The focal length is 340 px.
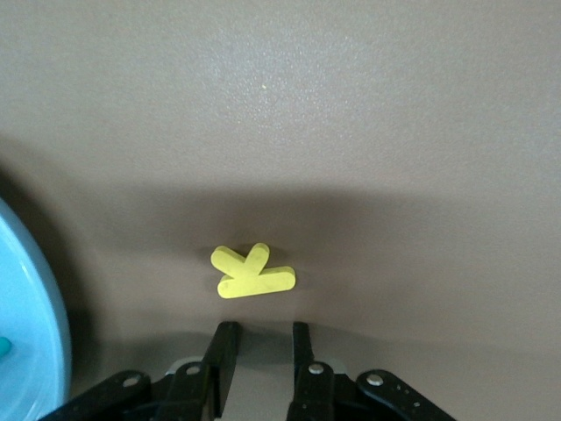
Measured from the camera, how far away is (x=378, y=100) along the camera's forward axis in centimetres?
13.7

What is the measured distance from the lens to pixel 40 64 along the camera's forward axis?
0.137 metres

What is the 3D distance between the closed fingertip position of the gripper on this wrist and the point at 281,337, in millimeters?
14

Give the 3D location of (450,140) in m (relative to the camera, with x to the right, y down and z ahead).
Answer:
(0.069, -0.030, 0.140)

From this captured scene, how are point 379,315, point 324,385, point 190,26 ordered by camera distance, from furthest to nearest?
point 379,315 → point 190,26 → point 324,385

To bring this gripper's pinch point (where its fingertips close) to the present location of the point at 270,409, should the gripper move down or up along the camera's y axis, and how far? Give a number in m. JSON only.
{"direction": "down", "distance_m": 0.032}

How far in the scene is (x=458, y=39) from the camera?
0.435 ft

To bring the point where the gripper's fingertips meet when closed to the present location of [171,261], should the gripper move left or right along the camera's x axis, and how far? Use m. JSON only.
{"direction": "left", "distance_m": 0.039}

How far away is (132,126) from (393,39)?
11.1 cm

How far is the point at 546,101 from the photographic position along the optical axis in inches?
5.37

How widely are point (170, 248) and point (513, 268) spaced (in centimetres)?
15.2

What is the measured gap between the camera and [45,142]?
0.466 feet

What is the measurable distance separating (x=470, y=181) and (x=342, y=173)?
54 mm

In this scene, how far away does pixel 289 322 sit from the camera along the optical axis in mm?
155

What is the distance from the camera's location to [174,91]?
138mm

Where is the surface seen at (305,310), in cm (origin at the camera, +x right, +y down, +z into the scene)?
(1.0, 4.4, 15.4)

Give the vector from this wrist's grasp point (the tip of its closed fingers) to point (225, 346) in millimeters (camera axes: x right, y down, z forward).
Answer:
(-13, -8, -25)

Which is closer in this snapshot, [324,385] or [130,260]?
[324,385]

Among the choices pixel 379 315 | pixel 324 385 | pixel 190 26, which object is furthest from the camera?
pixel 379 315

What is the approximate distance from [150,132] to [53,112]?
4.1cm

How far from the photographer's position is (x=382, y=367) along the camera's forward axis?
0.521ft

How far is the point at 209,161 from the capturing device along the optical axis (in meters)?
0.143

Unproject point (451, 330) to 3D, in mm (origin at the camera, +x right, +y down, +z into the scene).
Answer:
(77, 53, 155)

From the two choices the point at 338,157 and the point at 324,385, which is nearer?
the point at 324,385

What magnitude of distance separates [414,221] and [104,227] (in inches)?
5.30
